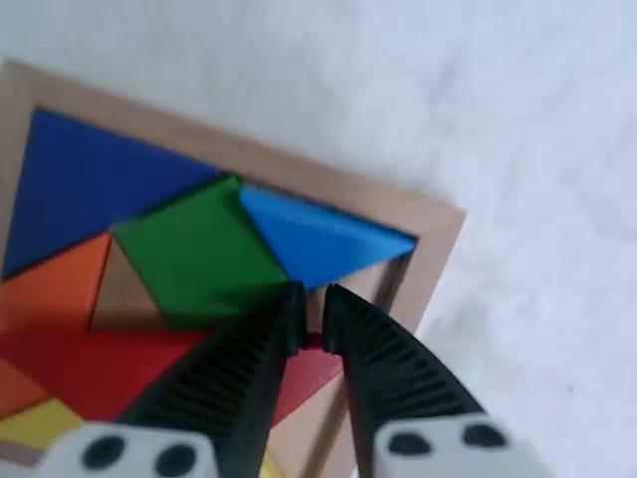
Q: How far into the scene is pixel (529, 203), counting from the camera? Reply in plain English.
A: 12.2 centimetres from the camera.
Q: Compare pixel (93, 170) with pixel (199, 449): which one is closer to the camera? Reply in plain English.
A: That's pixel (199, 449).
Q: how far away is pixel (422, 63) from the camera in this shot
Reply in plain English.
A: Around 11.4 centimetres.
Q: Can you tell how far pixel (150, 279) is from the camera? Reply in plain English.
A: The camera is 11.6 centimetres from pixel (150, 279).
